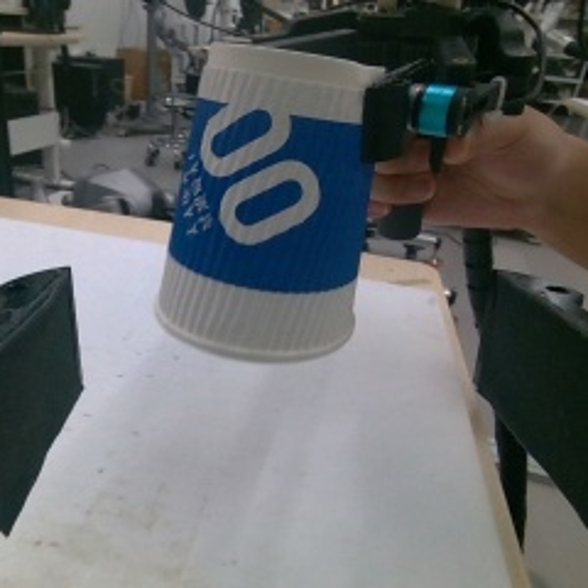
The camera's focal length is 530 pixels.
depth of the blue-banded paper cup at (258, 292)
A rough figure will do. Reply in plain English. The blue-banded paper cup at (258, 292) appears at a camera distance of 17 centimeters.
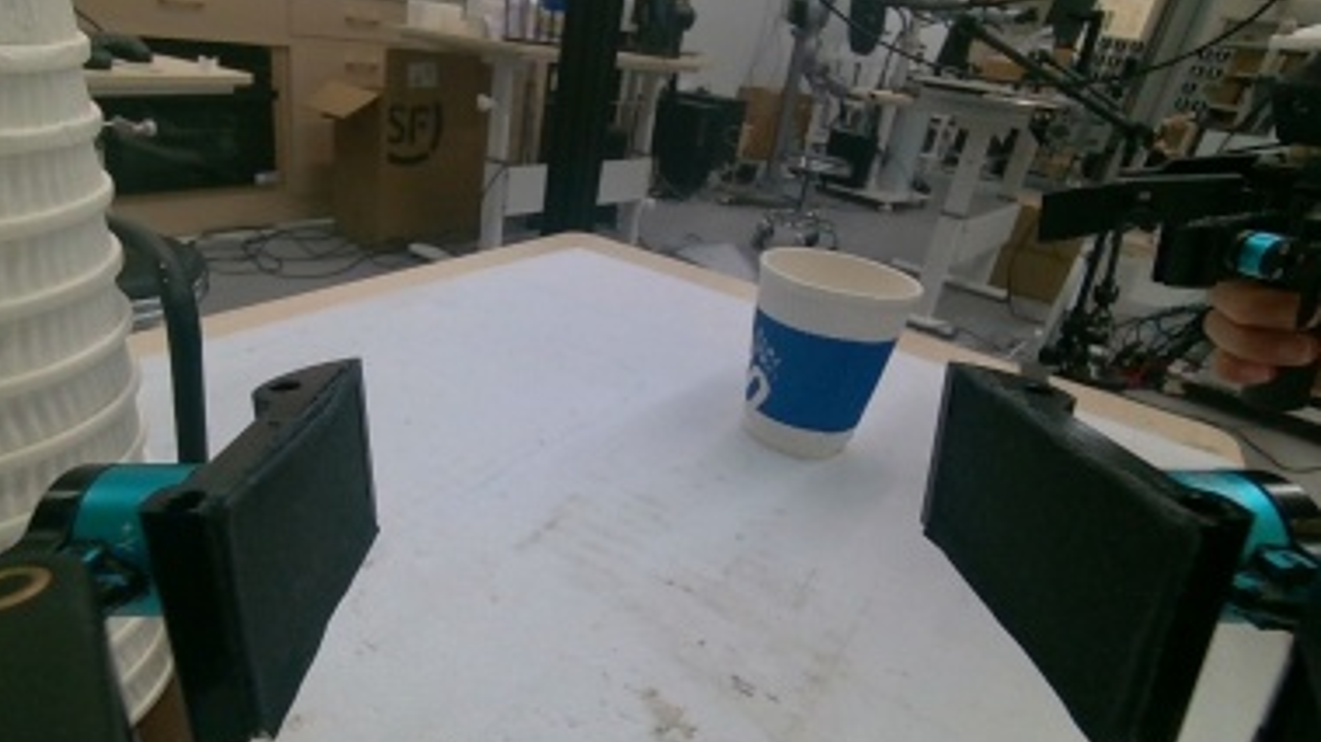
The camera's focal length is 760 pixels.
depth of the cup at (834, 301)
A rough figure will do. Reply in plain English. The cup at (834, 301) appears at a camera distance of 34 centimeters.
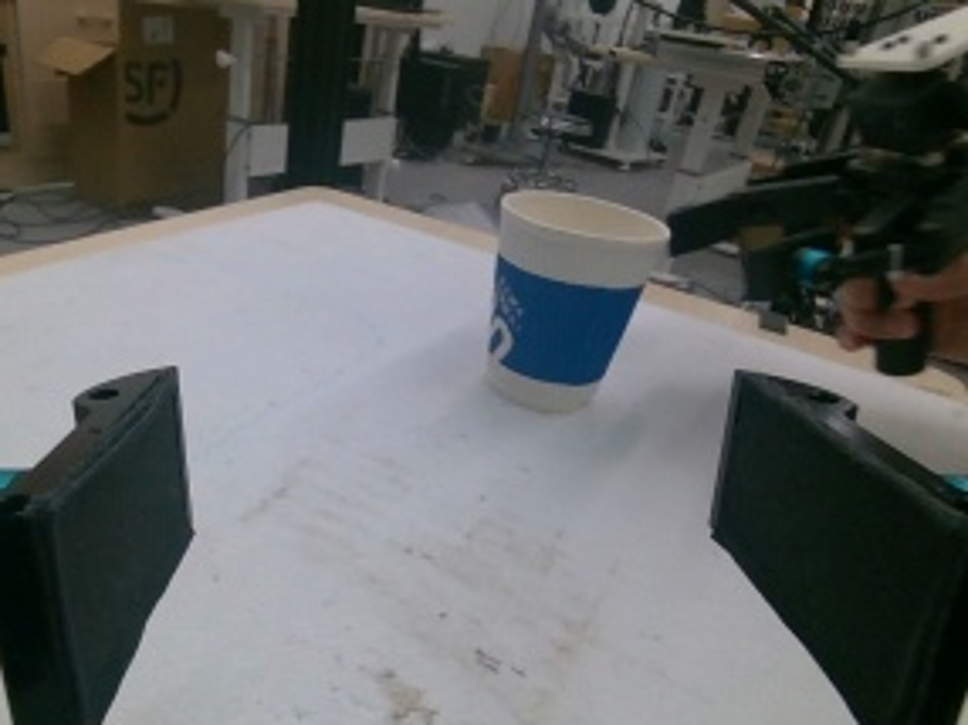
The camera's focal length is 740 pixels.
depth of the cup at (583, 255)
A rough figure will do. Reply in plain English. The cup at (583, 255) appears at a camera distance of 32 centimeters.
